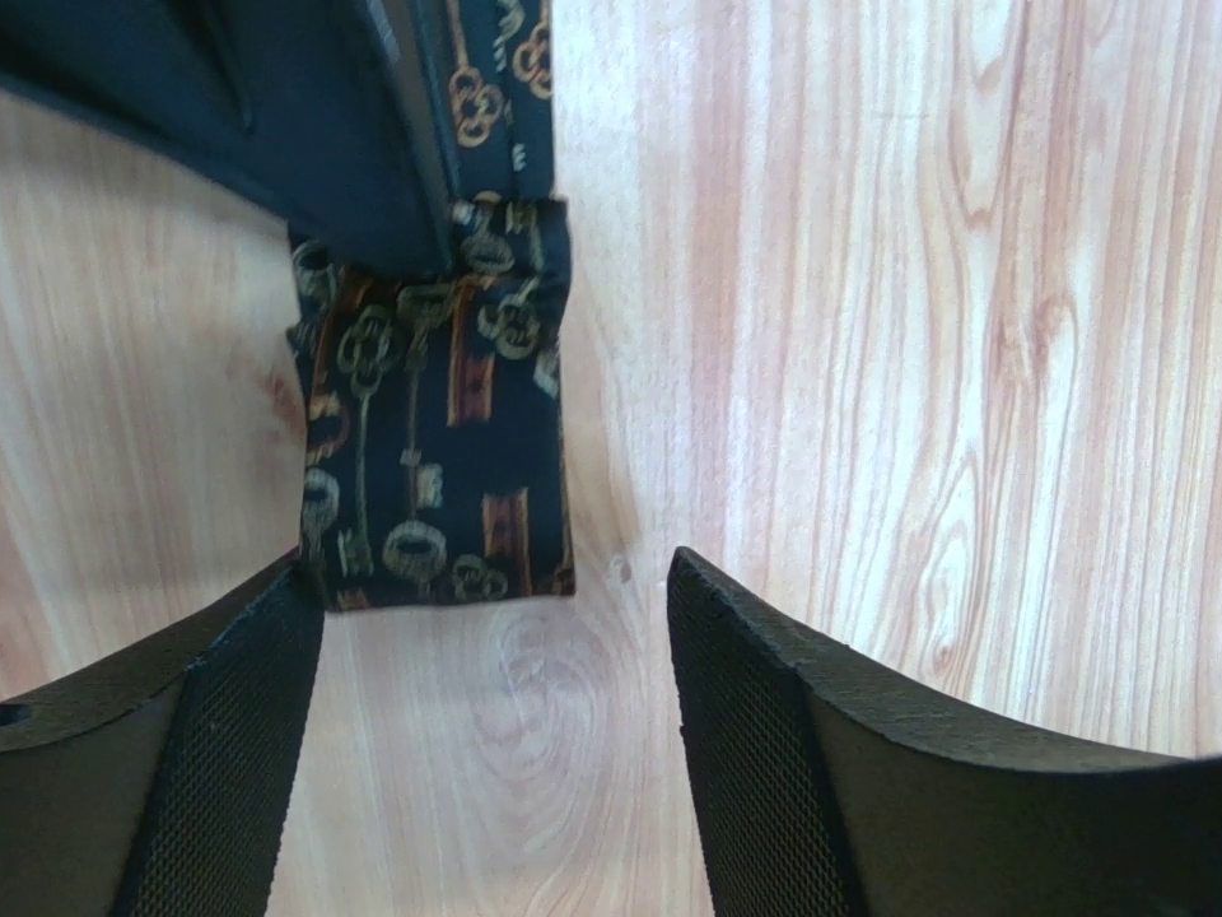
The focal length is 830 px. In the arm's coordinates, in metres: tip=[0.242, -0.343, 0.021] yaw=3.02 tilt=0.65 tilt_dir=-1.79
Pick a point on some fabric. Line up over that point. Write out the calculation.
Fabric: at (428, 352)
Spot straight below the gripper: (490, 548)
Gap right in the picture ≈ -0.012 m
Gap up in the picture ≈ 0.041 m
Picture right, in the arm's axes = (cos(yaw), sin(yaw)) = (cos(3.02), sin(3.02)) = (-0.993, 0.121)
Picture up, in the arm's axes = (-sin(yaw), cos(yaw)) = (-0.121, -0.993)
Move = gap right × picture right + gap up × picture up = -0.012 × (-0.993, 0.121) + 0.041 × (-0.121, -0.993) = (0.007, -0.042) m
New position = tip + move = (0.242, -0.343) + (0.007, -0.042) = (0.249, -0.385) m
Length of the move = √(0.007² + (-0.042)²) = 0.043 m
Lined up to begin with (within 0.02 m)? 0.043 ≥ 0.02, so no
